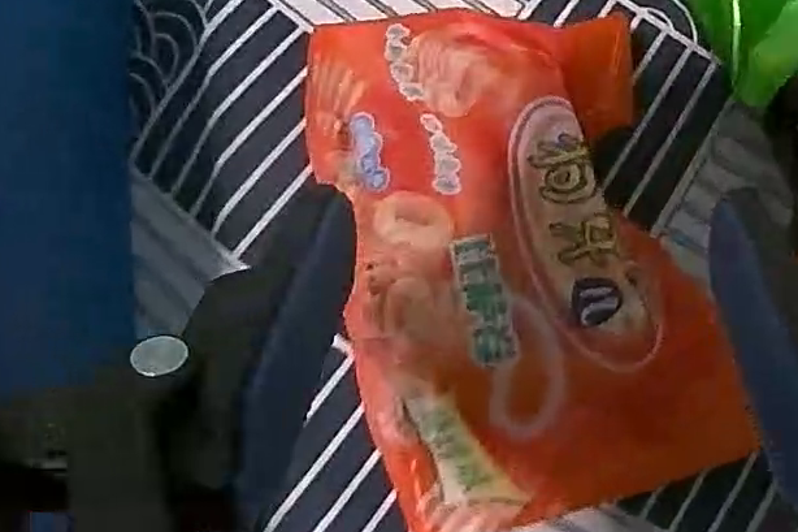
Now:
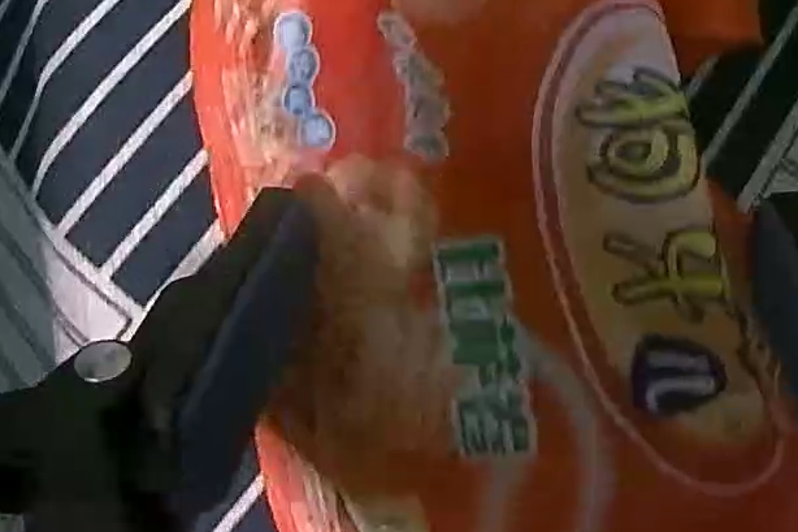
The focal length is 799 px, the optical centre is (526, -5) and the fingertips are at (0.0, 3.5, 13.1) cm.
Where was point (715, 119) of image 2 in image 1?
[610, 160]
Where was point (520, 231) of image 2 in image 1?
[502, 229]
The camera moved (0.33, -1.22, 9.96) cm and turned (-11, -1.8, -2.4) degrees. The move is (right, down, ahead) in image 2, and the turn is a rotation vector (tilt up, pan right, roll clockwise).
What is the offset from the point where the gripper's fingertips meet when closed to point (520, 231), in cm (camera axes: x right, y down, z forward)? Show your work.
Match in image 1: (502, 229)
Lens distortion: small
Corrected for the turn = (502, 229) rotated by (11, 1.8, 2.4) degrees = (521, 69)
Disparity in y = 69 - 231 = -162 px
Pixels from centre = 69 - (-5) = 74 px
Depth = (focal length · move down - pixels from centre · move ahead) / disparity = (799 · (-1.22) - 74 · 9.96) / (-162) = (-974.78 - 737.04) / (-162) = -1711.82 / (-162) = 10.6 cm
Right of the camera = (x - centre x) · depth / focal length = (520 - 526) · 10.6 / 799 = -0.1 cm
Down from the camera = (y - centre y) · depth / focal length = (231 - (-5)) · 10.6 / 799 = 3.1 cm
From the fingertips = (right, down, depth) - fingertips = (-0.1, 3.1, 10.6) - (0.0, 3.5, 13.1) = (-0.1, -0.4, -2.5) cm
Between the fingers? yes
